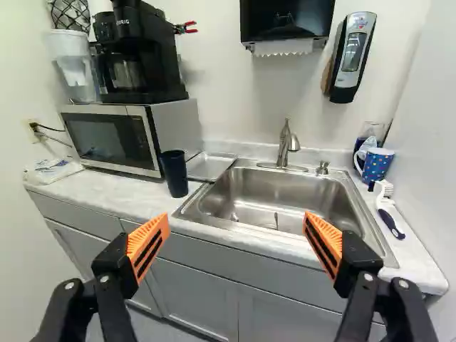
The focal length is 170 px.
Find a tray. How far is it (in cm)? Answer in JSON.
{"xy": [209, 166], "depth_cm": 88.3}
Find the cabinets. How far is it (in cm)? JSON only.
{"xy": [193, 296], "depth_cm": 69.8}
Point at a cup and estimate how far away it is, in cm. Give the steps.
Position in the image: (174, 172)
Opposite edges: (171, 150), (177, 197)
Apparent span = √((177 - 171)² + (197 - 150)²) = 47 px
True span ≈ 18.0 cm
Depth = focal length · true span / apparent span = 170 · 18.0 / 47 = 65.1 cm
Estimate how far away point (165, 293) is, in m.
0.775
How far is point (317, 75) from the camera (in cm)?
74.7
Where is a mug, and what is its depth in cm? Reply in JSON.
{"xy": [376, 166], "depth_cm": 66.8}
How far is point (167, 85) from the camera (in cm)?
71.7
